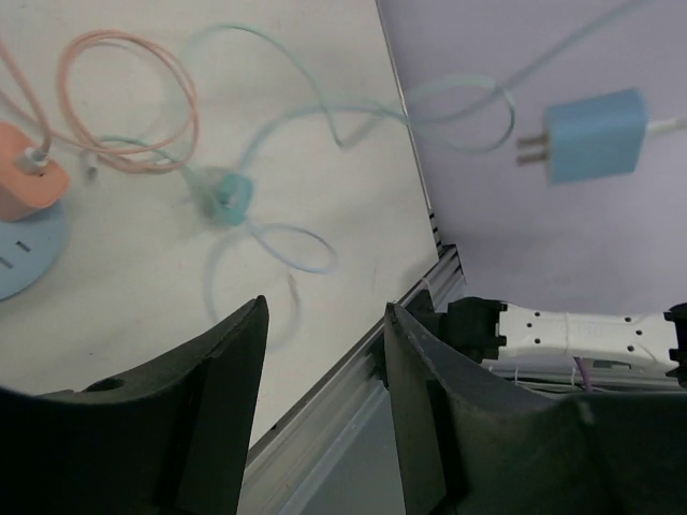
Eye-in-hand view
Listing them left to right as the camera sees them, which should I name first, the round power strip or the charger plug at pixel <593, 138>?
Answer:
the round power strip
Suppose a gust pushed the charger plug at pixel <593, 138> rightward in the camera's view. Would that bring it nearer to the round power strip side to side?
Answer:
no
Which of the charger plug at pixel <593, 138> or the round power strip survives longer if the picture is cropped upward from its bottom?
Answer:
the charger plug
Are both of these false from the camera's view: 'the orange plug at pixel <27, 193> is right of the gripper' and 'the gripper is left of the orange plug at pixel <27, 193>'?
Answer:
yes
